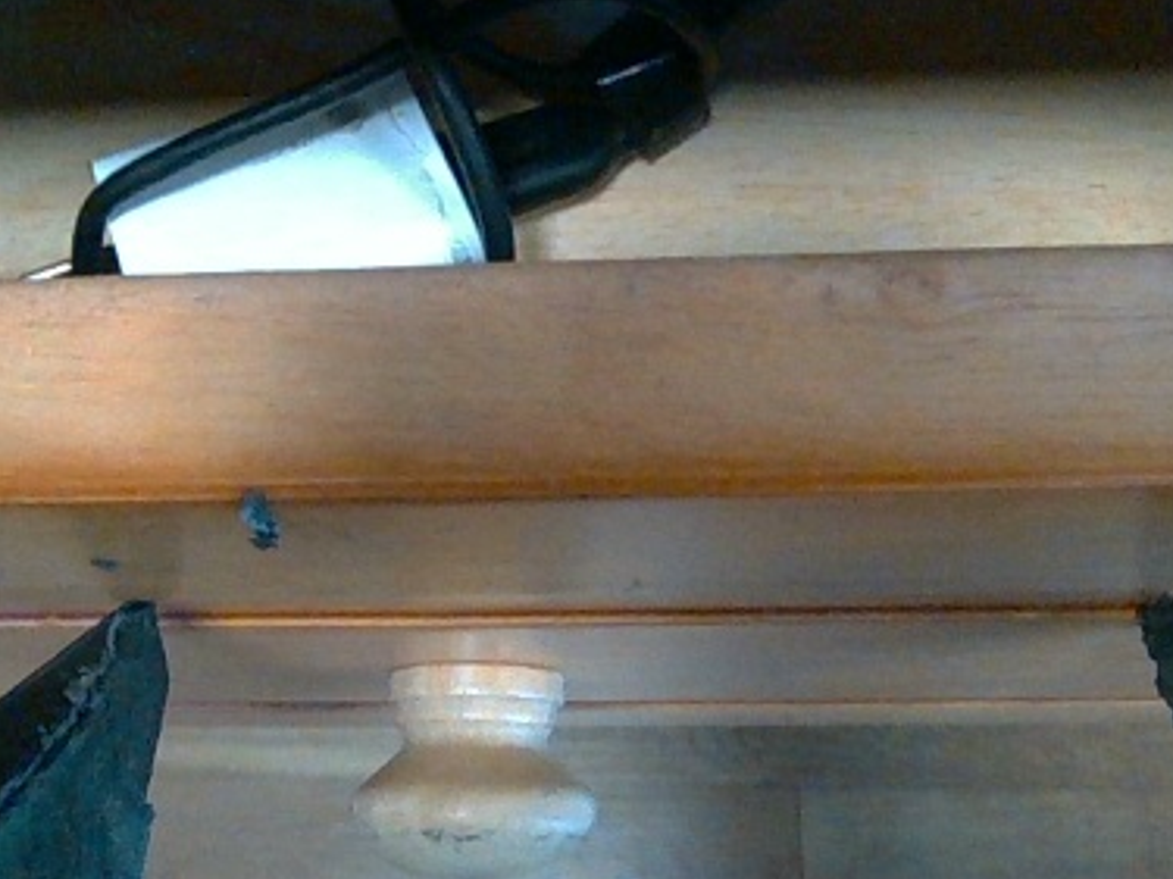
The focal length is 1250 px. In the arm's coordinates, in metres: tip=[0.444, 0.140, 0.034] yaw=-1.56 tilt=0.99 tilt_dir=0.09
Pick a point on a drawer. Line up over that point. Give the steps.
Drawer: pixel (548, 364)
Spot straight below the gripper: (644, 629)
Error right in the picture ≈ -0.005 m
Error up in the picture ≈ 0.010 m
Picture right, in the arm's axes = (cos(yaw), sin(yaw)) = (cos(-1.56), sin(-1.56)) = (0.011, -1.000)
Picture up, in the arm's axes = (-sin(yaw), cos(yaw)) = (1.000, 0.011)
Move = error right × picture right + error up × picture up = -0.005 × (0.011, -1.000) + 0.010 × (1.000, 0.011) = (0.010, 0.005) m
Goal = tip + move = (0.444, 0.140) + (0.010, 0.005) = (0.454, 0.145) m
Distance to move = √(0.010² + 0.005²) = 0.011 m
Lined up before moving (within 0.02 m)? 0.011 < 0.02, so yes
